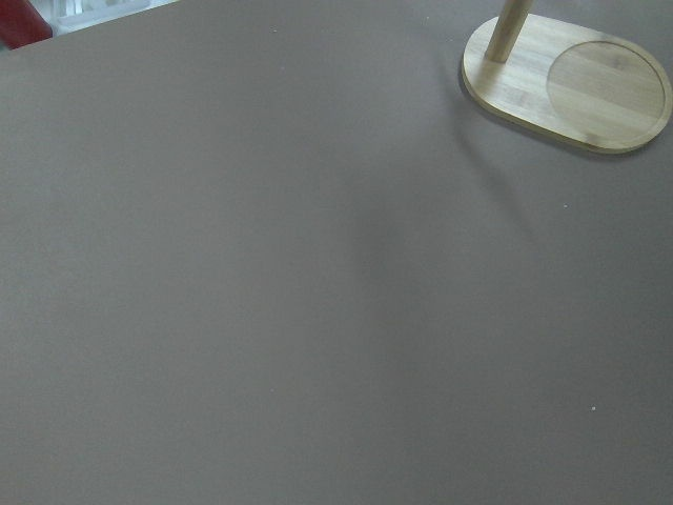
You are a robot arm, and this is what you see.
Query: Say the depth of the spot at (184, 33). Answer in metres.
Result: About 0.549 m.
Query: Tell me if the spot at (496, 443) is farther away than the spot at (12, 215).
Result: No.
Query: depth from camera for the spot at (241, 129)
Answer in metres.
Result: About 0.513 m.
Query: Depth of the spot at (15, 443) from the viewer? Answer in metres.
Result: About 0.432 m.
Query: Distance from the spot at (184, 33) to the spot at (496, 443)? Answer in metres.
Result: About 0.531 m.
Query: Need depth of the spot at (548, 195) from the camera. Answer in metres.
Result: About 0.482 m.
